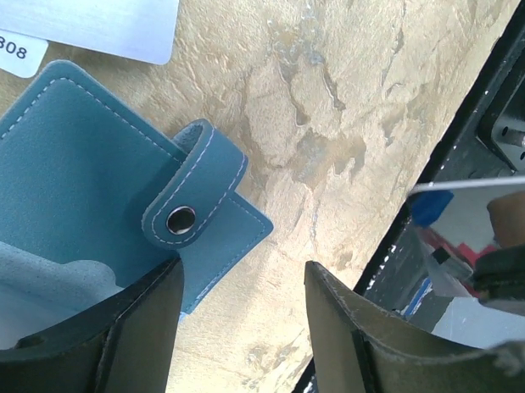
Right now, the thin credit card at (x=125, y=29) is 93 mm from the gripper tips.
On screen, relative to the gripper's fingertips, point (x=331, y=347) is lower.
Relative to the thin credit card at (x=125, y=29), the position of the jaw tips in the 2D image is lower.
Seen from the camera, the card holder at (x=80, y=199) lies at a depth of 113 mm.
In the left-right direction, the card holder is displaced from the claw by 49 mm left.
